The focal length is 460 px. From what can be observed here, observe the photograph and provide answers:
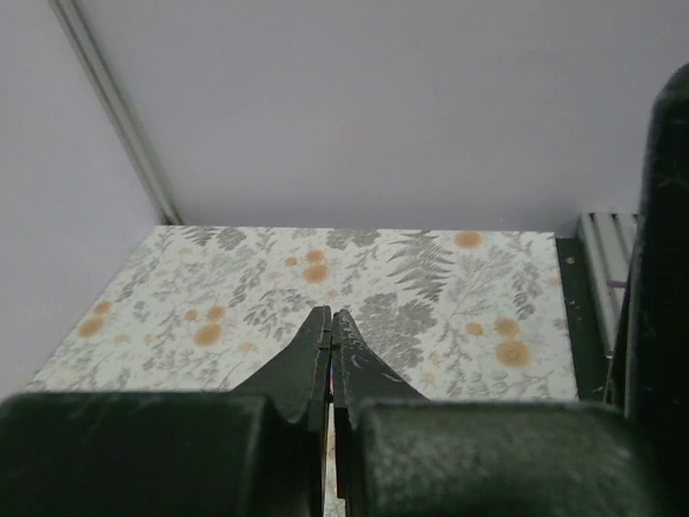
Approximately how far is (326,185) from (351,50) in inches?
8.87

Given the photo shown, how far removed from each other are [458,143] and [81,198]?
1.919ft

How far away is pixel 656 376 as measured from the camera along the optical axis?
2.78 inches

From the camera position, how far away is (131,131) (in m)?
0.774

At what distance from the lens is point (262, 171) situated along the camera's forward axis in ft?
2.585

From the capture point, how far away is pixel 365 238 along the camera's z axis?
750 millimetres

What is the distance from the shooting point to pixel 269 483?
40mm

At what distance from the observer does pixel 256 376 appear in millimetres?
89

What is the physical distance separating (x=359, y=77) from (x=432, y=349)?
38.5 centimetres

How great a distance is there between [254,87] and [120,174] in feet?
0.961

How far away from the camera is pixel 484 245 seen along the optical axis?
2.277 feet

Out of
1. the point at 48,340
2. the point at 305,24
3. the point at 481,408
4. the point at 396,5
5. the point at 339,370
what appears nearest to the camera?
the point at 481,408

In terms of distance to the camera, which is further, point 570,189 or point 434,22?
point 570,189

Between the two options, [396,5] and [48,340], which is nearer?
[396,5]

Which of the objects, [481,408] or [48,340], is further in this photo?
[48,340]

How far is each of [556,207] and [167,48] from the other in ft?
2.094

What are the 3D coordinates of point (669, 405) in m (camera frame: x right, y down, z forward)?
(0.050, 0.023, 0.070)

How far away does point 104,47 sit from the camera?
0.696m

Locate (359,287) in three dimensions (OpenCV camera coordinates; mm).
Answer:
(22, 43, 668)

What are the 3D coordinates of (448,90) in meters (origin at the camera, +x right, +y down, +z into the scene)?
(0.142, -0.231, 0.633)

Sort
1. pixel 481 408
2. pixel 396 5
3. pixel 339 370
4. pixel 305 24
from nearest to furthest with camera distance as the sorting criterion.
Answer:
pixel 481 408 < pixel 339 370 < pixel 396 5 < pixel 305 24

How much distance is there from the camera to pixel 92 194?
0.727 meters

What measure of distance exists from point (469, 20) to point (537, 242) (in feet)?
1.054
